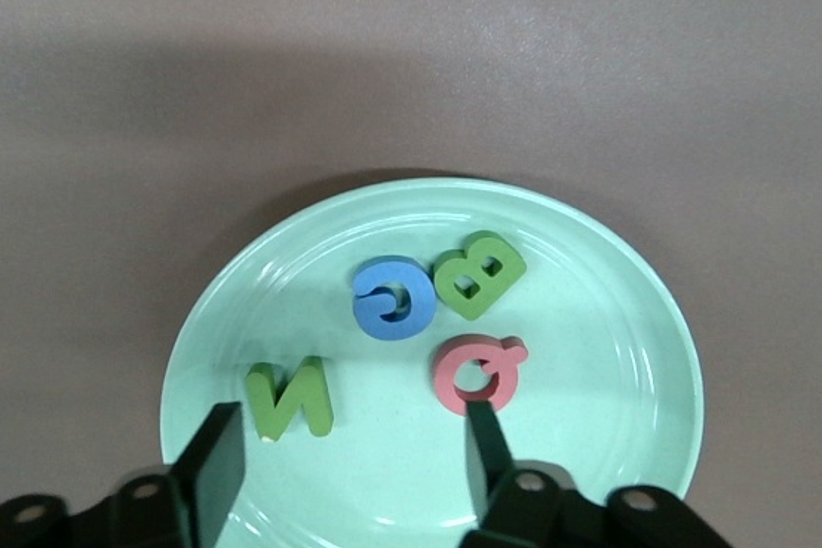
- Where is the green plate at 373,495 relative to my fingertips, in my own frame (mm)?
- right by 4 mm, then down by 63 mm, then forward by 65 mm
- Forward gap along the gripper's pointing direction between gripper tips and the green u-like letter at 306,392 (mm)?
- 53 mm
- With respect to the gripper, is the green u-like letter at 306,392 located on the left or on the right?
- left
